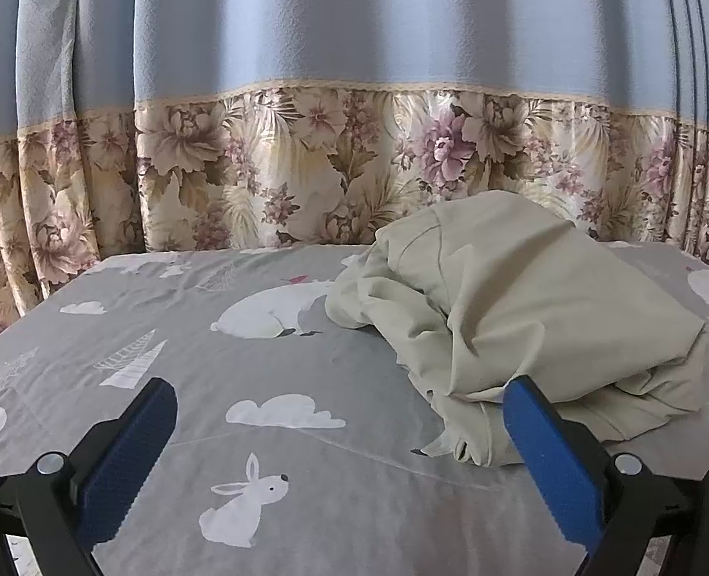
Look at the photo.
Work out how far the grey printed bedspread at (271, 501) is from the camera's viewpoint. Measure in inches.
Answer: 7.5 inches
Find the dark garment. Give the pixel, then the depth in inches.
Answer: not found
